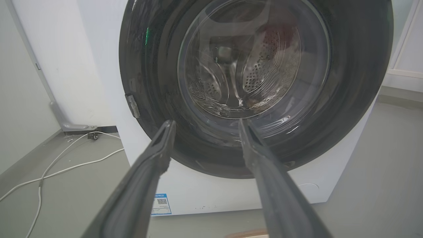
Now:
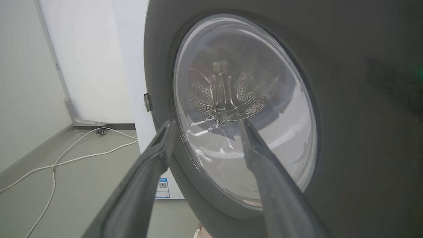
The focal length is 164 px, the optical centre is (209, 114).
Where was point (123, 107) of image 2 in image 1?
[115, 108]
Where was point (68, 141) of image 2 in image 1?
[58, 149]
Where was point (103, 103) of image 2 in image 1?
[92, 105]
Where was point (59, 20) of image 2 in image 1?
[34, 14]
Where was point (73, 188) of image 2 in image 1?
[61, 205]
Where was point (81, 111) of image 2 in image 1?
[69, 115]
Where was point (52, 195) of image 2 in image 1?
[38, 215]
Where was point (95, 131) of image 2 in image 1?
[86, 136]
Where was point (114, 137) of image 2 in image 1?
[108, 141]
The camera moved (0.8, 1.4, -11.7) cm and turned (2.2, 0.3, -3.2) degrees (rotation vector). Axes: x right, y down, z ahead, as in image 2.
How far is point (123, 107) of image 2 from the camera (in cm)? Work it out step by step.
Same point in image 1: (115, 108)
Lens distortion: small
Without the rotation = (115, 108) rotated by (-2.2, -0.3, 3.2) degrees = (114, 109)
Parallax in x = 114 - 123 = -9 px, too small to triangulate
Estimated depth ≈ 112.7 cm
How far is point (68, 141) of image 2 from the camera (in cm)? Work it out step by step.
Same point in image 1: (58, 149)
Lens distortion: too large to triangulate
Estimated depth ≈ 104.6 cm
